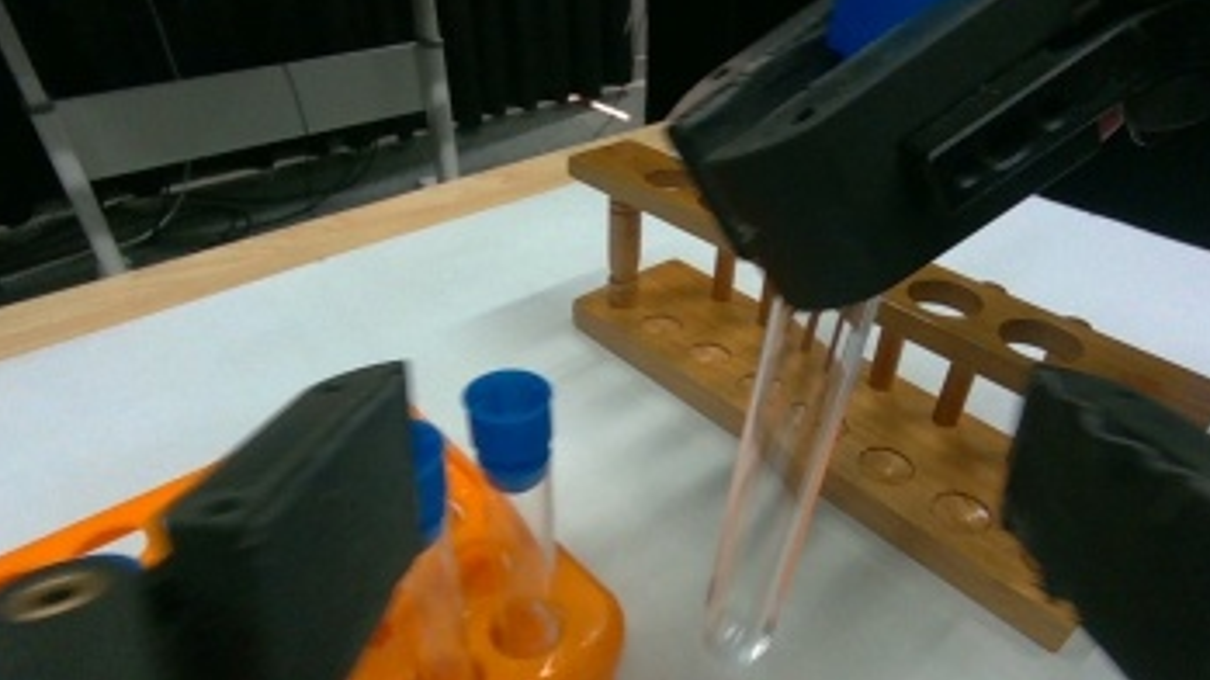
For the blue cap at 504,397, the width is 1.4 centimeters.
The estimated length of the blue cap at 504,397 is 2.2 centimeters.
The depth of the wooden tube rack at 913,477 is 26.8 centimeters.
